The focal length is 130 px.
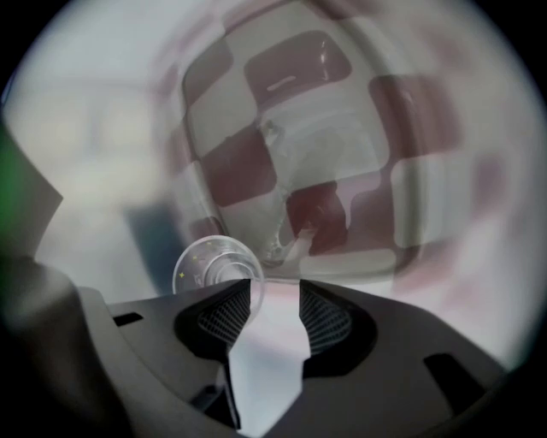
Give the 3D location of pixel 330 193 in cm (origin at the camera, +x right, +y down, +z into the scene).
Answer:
(4.5, -1.8, 9.5)

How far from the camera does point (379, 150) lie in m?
0.071

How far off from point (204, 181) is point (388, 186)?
0.596ft

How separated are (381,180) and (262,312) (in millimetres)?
243

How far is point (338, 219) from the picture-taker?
0.325 feet

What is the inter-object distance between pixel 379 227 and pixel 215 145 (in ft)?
0.564

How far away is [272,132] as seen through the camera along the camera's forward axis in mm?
96

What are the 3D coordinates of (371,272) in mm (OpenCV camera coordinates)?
(94, 54, 101)

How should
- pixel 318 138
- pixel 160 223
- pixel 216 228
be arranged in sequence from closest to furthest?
1. pixel 318 138
2. pixel 216 228
3. pixel 160 223

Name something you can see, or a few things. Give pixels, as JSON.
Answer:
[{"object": "clear cup", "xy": [212, 267]}]

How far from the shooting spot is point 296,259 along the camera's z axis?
129 millimetres

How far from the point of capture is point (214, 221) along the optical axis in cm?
15.6

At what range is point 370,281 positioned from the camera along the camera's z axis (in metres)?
0.104

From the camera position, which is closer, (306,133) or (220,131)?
(306,133)

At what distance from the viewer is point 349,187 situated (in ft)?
0.289

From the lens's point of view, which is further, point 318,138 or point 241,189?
point 241,189

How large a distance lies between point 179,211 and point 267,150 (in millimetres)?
177

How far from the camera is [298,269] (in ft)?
0.431
